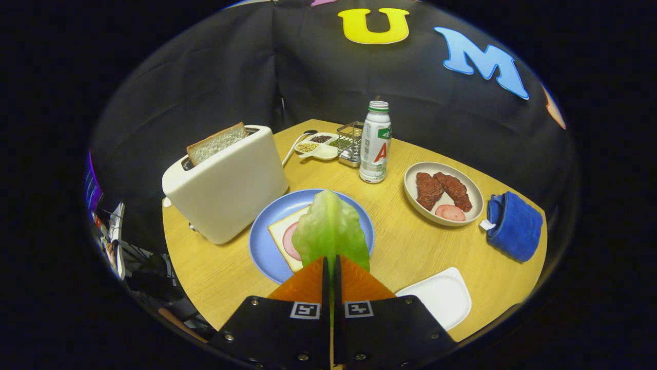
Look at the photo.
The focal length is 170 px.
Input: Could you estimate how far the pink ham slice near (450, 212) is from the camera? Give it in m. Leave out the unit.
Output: 0.289
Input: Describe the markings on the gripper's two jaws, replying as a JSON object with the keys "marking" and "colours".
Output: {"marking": "square fiducial-style tags", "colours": ["black", "white"]}
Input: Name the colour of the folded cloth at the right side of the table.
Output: Dark blue
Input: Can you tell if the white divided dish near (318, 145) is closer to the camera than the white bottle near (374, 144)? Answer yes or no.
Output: No.
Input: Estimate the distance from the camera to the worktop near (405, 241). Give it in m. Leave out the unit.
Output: 0.267
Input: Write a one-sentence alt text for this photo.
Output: A gripper holds a green leaf over a plate with a sandwich in progress, on a wooden table with a toaster, a bottle and a bowl of meat.
